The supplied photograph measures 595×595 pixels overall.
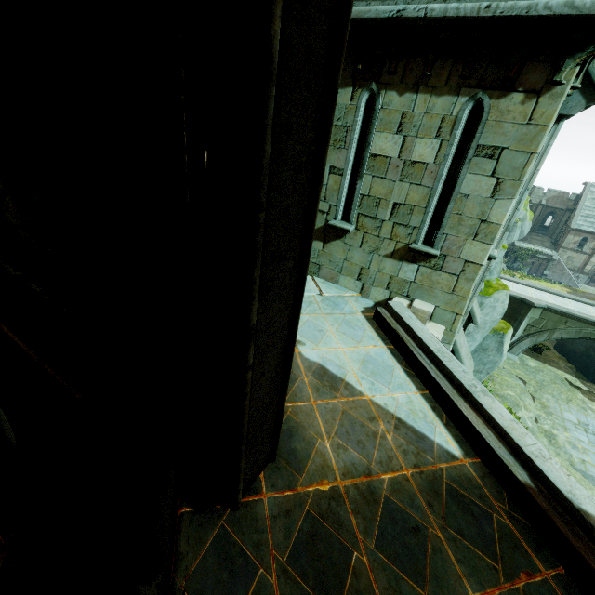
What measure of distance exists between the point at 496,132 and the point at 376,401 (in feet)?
13.3

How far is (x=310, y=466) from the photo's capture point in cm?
287

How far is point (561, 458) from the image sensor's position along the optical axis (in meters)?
16.0

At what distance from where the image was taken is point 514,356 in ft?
77.7

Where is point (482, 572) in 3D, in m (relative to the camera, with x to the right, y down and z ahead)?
(1.45, 2.15, 2.33)

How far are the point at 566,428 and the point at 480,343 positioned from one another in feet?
32.2

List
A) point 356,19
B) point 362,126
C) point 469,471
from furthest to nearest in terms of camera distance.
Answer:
point 362,126, point 356,19, point 469,471

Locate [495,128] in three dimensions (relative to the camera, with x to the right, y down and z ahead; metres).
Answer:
(2.75, -2.35, 4.15)

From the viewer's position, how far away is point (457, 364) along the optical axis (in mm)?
3982

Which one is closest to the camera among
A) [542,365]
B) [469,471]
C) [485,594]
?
[485,594]

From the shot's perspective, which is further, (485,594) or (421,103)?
(421,103)

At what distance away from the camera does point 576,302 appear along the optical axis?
2308 centimetres

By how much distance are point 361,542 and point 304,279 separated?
2189mm

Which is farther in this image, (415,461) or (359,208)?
(359,208)

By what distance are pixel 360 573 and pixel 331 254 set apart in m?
4.94

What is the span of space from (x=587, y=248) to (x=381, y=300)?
55728mm

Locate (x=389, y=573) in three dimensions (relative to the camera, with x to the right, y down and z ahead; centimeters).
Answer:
(69, 208, 224)

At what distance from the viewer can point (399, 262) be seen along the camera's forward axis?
552 cm

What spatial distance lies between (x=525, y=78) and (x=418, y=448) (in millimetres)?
4764

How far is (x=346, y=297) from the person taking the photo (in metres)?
5.99

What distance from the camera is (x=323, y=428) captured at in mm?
3260

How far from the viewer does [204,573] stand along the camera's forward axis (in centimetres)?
210

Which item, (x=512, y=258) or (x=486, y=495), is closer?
(x=486, y=495)
